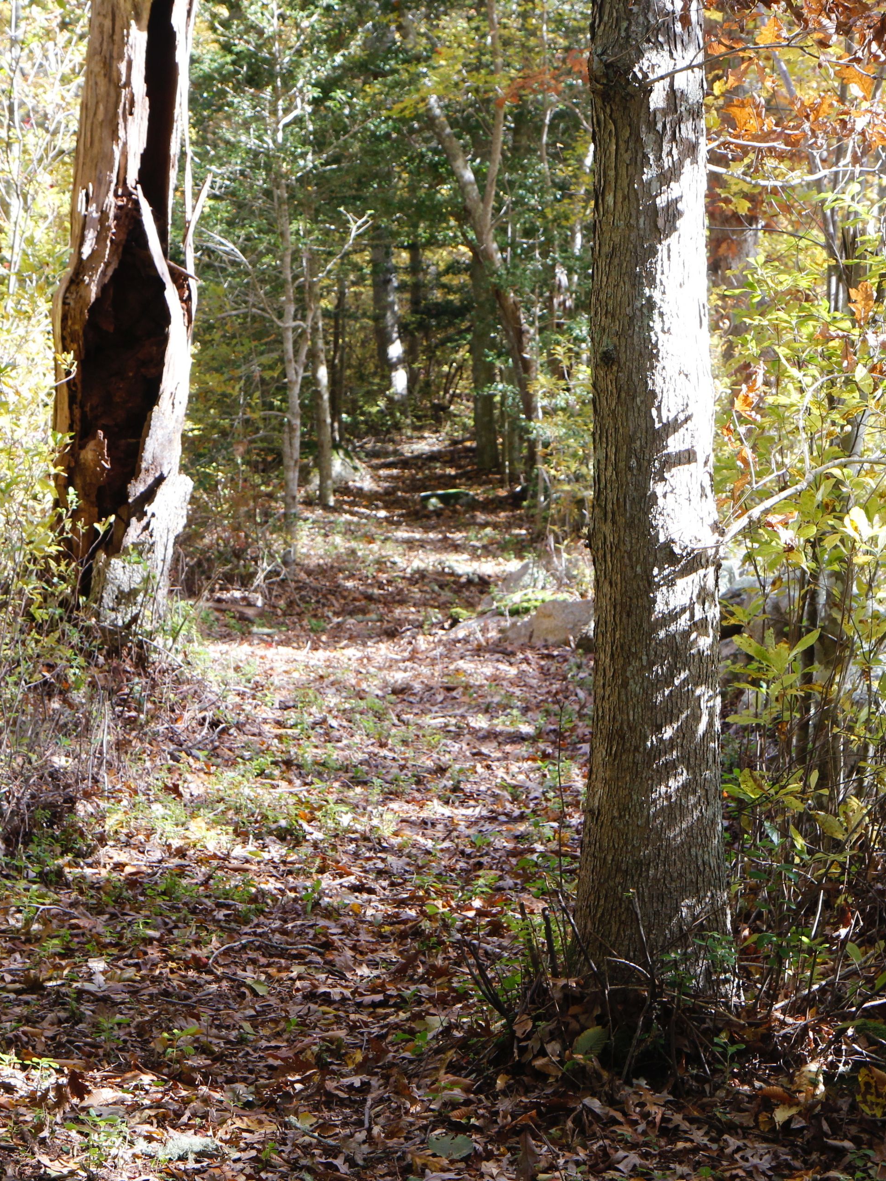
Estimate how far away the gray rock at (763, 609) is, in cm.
469.9
